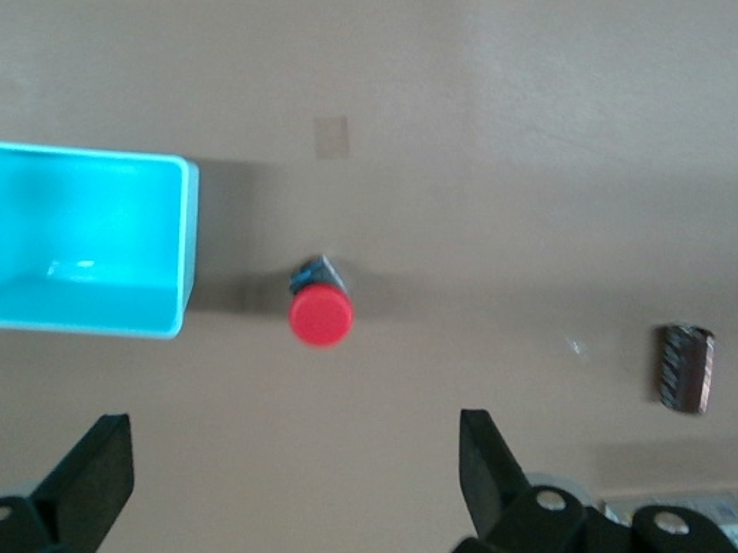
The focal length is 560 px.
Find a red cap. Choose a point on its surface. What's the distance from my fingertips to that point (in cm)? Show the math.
Where the fingertips would meet: pixel (299, 425), depth ≈ 16.4 cm
Red cap: pixel (321, 315), depth ≈ 32.3 cm
Ahead = object depth - fingertip depth = 32.3 - 16.4 = 15.9 cm
Right of the fingertips ≈ 0.3 cm
Down from the fingertips ≈ -0.4 cm
Total distance = √(ahead² + right² + down²) = √(15.9² + 0.3² + (-0.4)²) = 15.9 cm
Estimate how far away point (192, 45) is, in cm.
37.5
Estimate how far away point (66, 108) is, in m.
0.38
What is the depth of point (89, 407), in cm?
40.9
